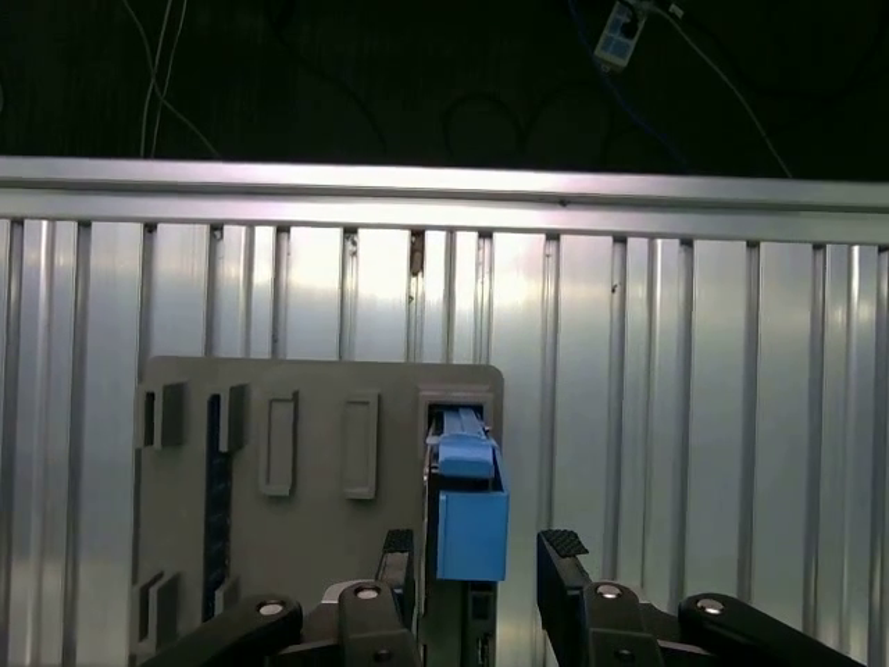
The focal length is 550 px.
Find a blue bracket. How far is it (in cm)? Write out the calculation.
Location: (474, 510)
Endpoints: (439, 494), (507, 495)
Size in the image = √((507 − 439)² + (495 − 494)²) = 68 px
Real size ≈ 2.0 cm
Distance = focal length × real size / size in the image = 550 × 2.0 / 68 = 16.2 cm
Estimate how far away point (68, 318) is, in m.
0.326
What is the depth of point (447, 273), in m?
0.329
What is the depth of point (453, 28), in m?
1.157
